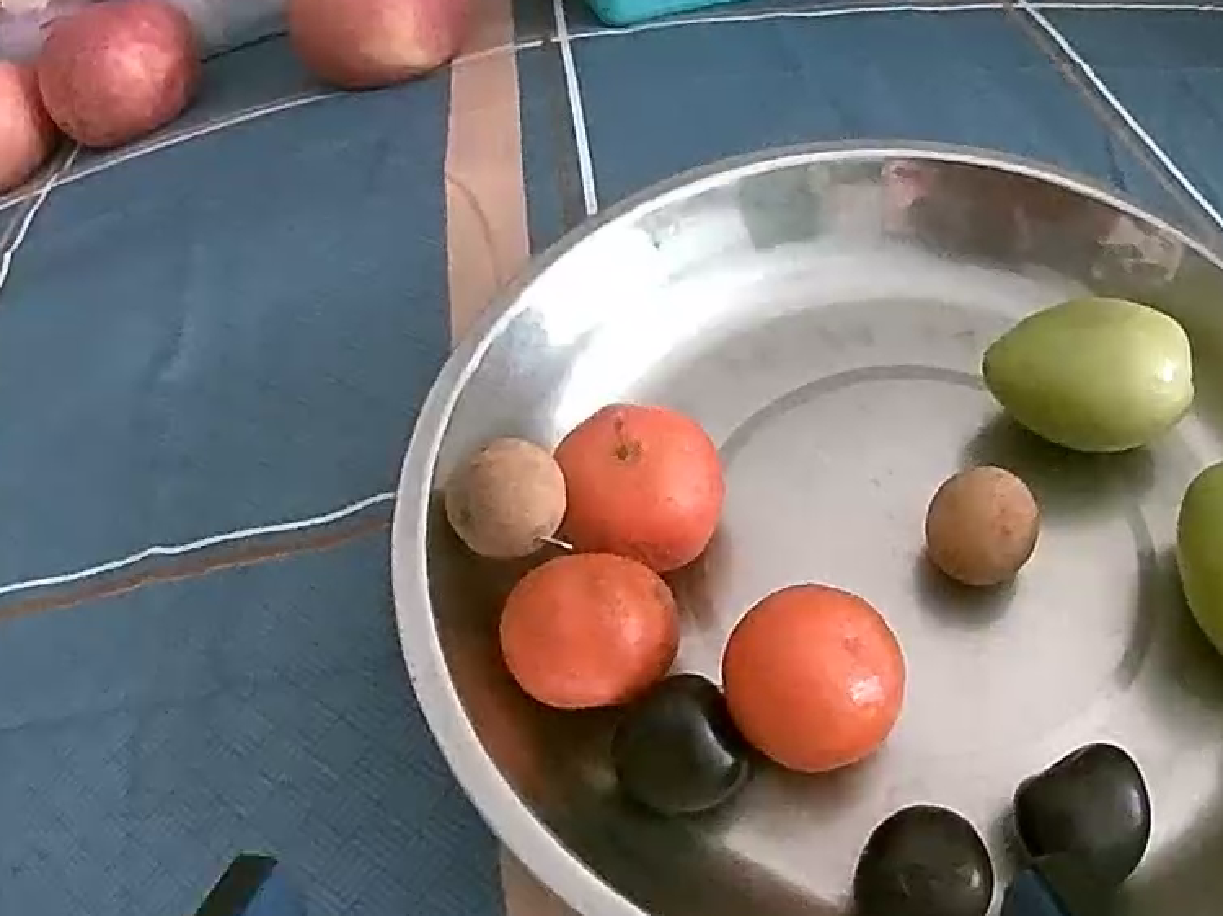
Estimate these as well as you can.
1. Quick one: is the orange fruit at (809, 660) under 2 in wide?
Yes
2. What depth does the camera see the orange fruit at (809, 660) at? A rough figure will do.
7 in
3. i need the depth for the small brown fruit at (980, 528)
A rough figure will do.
8 in
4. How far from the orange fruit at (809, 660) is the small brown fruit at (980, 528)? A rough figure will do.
2 in
